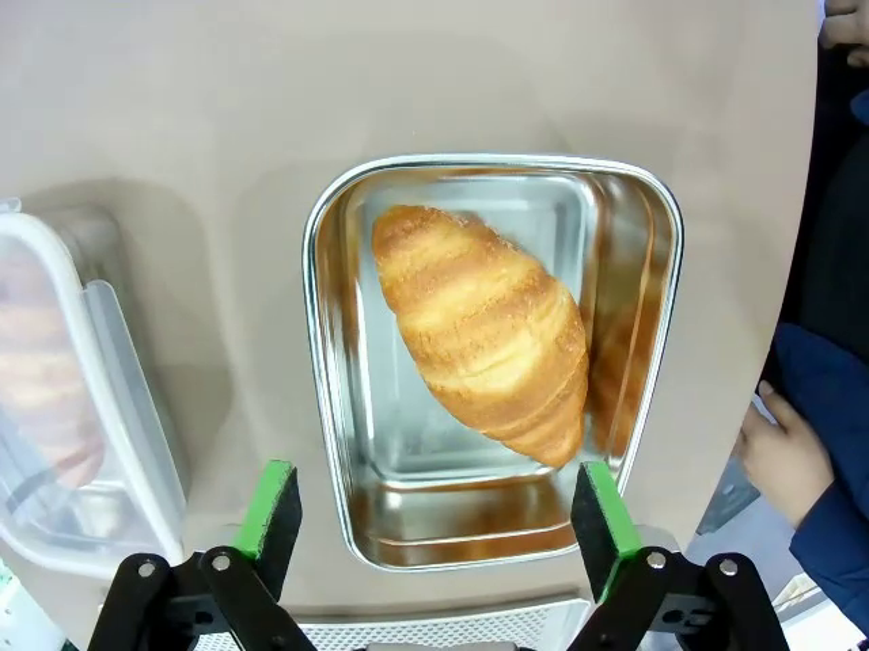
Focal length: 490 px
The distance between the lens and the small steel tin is 0.17 m.
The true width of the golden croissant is 0.06 m.
